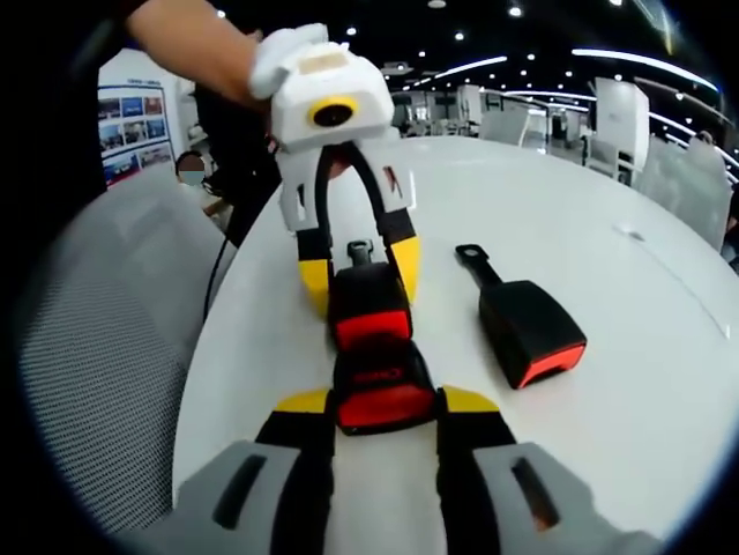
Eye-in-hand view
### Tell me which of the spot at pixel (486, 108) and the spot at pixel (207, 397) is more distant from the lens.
the spot at pixel (486, 108)

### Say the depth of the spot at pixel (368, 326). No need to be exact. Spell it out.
fourteen centimetres

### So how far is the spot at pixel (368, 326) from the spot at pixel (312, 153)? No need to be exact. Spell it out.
twelve centimetres

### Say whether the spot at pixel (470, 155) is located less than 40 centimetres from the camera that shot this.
no

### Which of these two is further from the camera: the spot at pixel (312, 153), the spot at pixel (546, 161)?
the spot at pixel (546, 161)

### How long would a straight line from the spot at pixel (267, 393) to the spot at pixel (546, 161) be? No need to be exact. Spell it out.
one hundred four centimetres

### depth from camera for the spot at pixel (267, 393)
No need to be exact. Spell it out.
thirteen centimetres

